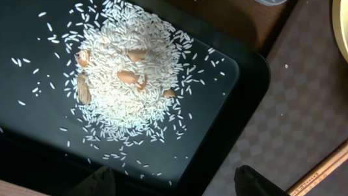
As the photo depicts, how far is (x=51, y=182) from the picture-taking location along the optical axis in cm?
18.7

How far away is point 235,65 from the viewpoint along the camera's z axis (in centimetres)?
20.6

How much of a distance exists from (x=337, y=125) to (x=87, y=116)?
0.269 metres

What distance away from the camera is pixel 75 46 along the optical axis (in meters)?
0.186

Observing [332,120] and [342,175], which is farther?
[342,175]

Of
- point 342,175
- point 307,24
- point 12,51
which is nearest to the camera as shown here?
point 12,51

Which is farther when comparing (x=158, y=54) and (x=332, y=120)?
(x=332, y=120)

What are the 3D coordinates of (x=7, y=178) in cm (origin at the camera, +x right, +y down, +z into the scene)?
(-13.7, 6.6, 17.0)

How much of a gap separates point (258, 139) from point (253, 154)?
0.018 metres

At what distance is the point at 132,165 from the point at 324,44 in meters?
0.230

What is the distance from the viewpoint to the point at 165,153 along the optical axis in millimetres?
222

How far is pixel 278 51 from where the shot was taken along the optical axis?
0.207 metres

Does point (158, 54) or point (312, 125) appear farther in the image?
point (312, 125)

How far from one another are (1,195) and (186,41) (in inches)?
9.79

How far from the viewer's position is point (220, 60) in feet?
0.666

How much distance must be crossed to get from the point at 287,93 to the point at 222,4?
0.112 m

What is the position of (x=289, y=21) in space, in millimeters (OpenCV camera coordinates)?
(109, -73, 200)

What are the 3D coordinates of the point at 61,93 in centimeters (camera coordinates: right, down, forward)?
(-10.5, -0.4, 19.5)

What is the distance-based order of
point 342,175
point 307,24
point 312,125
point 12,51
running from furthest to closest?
point 342,175
point 312,125
point 307,24
point 12,51

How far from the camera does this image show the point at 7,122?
0.197 metres

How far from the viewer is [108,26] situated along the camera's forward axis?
0.184m

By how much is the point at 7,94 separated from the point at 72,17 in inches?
3.69

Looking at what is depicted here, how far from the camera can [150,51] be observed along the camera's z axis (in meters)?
0.186
